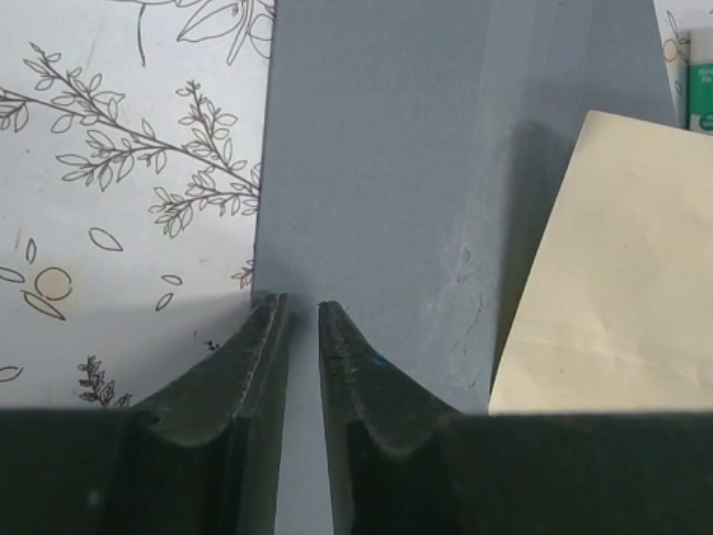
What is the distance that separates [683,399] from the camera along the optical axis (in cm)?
19.4

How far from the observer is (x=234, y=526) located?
62mm

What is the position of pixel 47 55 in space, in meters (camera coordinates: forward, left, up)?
(0.113, 0.063, 0.043)

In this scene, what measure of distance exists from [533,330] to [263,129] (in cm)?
10.8

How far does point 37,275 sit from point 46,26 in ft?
0.17

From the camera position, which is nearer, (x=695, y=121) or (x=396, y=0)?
(x=396, y=0)

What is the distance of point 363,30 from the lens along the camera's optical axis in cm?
15.1

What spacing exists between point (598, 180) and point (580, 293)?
0.04 m

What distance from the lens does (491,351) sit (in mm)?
196

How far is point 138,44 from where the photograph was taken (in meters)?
0.12

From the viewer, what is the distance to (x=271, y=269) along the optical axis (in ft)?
0.49

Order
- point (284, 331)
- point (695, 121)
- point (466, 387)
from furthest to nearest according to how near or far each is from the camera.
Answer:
point (695, 121) → point (466, 387) → point (284, 331)

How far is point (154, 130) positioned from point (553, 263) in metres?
0.12

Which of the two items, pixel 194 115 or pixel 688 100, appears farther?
pixel 688 100

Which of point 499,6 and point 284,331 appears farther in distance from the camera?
point 499,6

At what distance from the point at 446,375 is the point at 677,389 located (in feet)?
0.24

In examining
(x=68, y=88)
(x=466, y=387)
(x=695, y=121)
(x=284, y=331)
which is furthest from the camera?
(x=695, y=121)

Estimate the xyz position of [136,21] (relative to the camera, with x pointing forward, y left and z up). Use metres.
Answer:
(0.121, 0.047, 0.053)

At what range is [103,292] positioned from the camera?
5.03 inches

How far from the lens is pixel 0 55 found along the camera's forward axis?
0.11 metres

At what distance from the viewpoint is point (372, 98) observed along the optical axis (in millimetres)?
156

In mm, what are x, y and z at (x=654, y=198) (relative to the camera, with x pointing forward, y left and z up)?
(171, -83, 19)

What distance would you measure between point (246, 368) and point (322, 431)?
77mm
